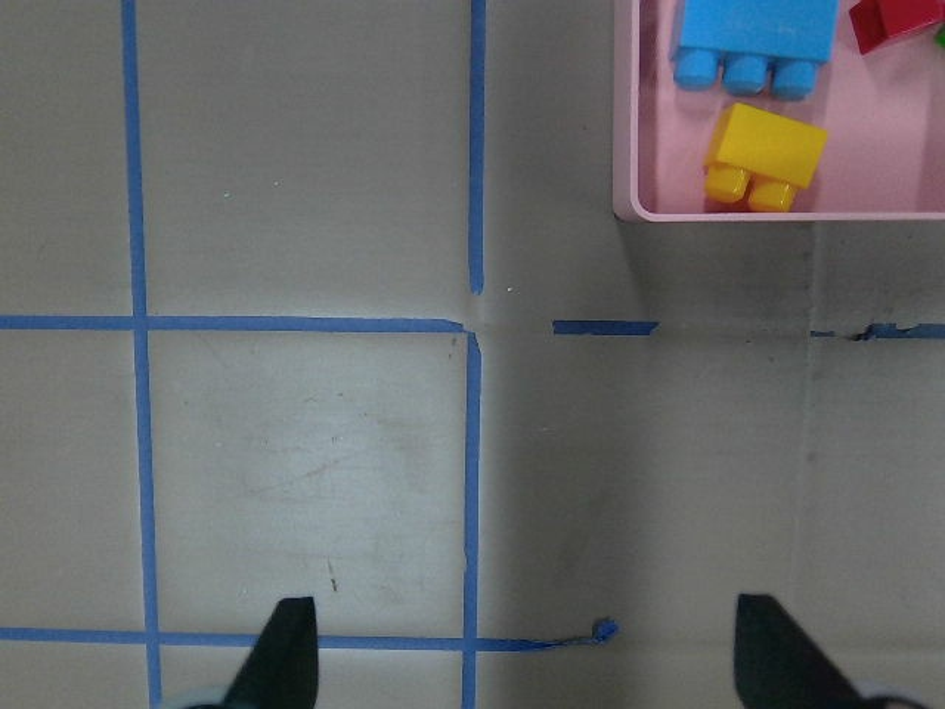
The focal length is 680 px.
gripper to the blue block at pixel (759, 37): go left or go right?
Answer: right
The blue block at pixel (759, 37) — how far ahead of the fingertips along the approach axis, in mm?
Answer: 291
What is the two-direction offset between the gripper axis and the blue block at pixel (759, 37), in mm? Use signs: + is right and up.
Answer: 165, 228
